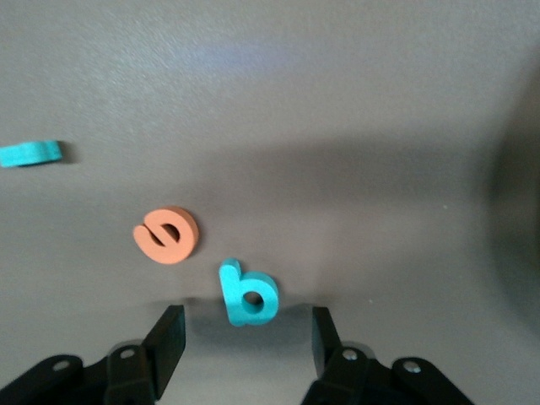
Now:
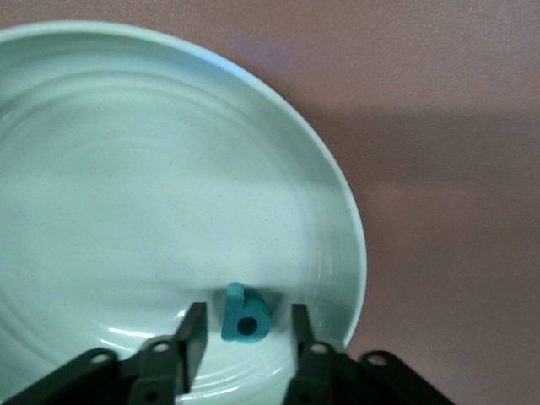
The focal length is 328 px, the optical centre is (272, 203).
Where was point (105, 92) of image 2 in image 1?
out of view
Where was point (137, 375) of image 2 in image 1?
on the gripper
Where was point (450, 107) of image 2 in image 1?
out of view
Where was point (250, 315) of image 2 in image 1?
moved
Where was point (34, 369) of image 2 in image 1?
out of view
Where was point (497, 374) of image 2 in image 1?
out of view
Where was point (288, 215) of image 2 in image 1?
out of view
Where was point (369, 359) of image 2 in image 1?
on the gripper
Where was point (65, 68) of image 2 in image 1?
out of view
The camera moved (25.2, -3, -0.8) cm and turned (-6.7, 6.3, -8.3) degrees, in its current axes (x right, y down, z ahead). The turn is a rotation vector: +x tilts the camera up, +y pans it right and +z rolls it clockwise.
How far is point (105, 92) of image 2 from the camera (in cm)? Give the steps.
In image 1: out of view, so can't triangulate
Depth ≈ 12.6 cm
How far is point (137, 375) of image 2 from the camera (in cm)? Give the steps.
In image 1: it moves with the camera, so can't triangulate
Depth ≈ 10.8 cm
